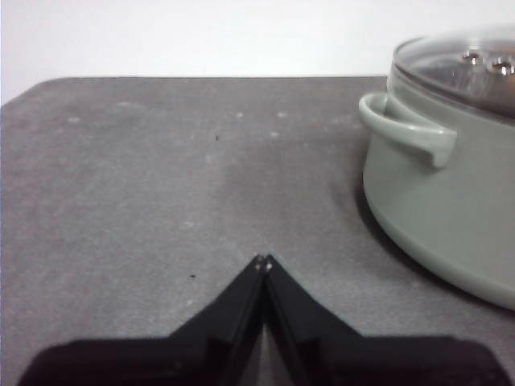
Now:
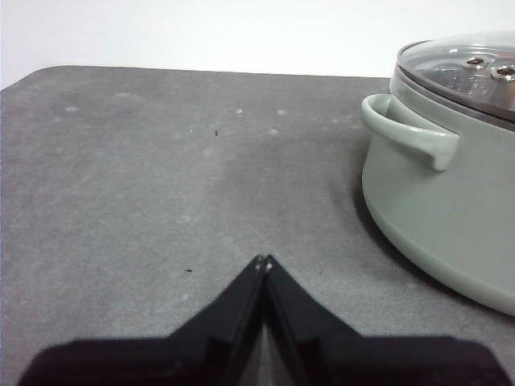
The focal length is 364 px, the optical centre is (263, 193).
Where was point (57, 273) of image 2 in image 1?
[62, 283]
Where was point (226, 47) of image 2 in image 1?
[225, 53]
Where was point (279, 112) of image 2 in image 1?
[279, 114]
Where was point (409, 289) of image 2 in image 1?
[413, 288]
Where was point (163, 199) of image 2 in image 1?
[166, 206]
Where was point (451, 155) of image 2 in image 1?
[449, 152]
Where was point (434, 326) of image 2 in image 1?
[439, 324]
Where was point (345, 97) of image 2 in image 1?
[345, 98]
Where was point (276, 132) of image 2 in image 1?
[276, 135]
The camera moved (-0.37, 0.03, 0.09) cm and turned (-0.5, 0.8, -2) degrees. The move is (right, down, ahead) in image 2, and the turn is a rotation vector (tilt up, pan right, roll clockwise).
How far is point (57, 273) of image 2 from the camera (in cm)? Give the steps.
In image 1: (62, 283)
Lens distortion: small
Without the rotation = (62, 283) rotated by (0.5, -0.8, 2) degrees = (53, 273)
Shift in x = 53 - 57 = -4 px, too small to triangulate
Depth by eye ~ 26.9 cm
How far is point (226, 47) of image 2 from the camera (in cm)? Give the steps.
In image 1: (225, 53)
Lens distortion: small
Without the rotation = (225, 53) rotated by (0.5, -0.8, 2) degrees = (225, 48)
Shift in x = 225 - 226 = -1 px, too small to triangulate
Depth by eye ~ 69.5 cm
